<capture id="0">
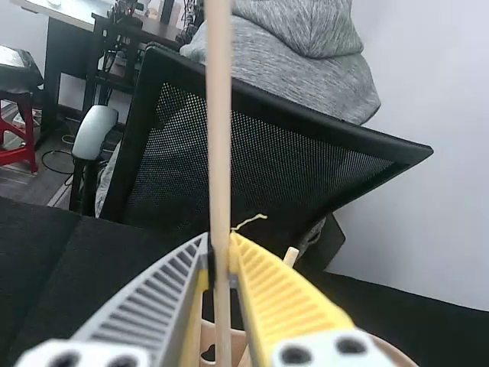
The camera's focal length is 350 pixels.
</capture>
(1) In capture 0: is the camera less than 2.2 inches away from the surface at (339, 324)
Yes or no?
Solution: no
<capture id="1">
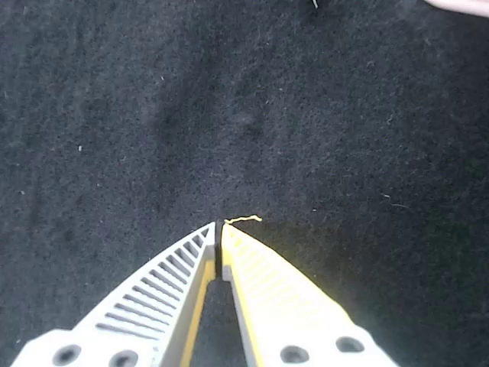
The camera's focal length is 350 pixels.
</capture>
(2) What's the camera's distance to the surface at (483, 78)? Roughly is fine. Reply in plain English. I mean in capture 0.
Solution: Roughly 35 inches.
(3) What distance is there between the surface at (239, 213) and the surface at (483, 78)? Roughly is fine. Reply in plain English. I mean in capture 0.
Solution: Roughly 30 inches.
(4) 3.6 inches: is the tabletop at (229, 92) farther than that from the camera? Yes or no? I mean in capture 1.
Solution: yes
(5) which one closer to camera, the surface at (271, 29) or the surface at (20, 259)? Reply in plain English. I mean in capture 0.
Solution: Going with the surface at (20, 259).
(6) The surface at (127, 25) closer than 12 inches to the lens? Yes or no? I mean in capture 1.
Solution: yes
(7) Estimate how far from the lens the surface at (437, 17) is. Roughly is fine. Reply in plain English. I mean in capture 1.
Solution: The depth is 5 inches.
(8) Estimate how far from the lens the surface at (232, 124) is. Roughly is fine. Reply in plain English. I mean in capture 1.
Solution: Close to 6 inches.
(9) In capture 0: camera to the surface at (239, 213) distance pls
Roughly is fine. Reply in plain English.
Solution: Somewhere near 25 inches.
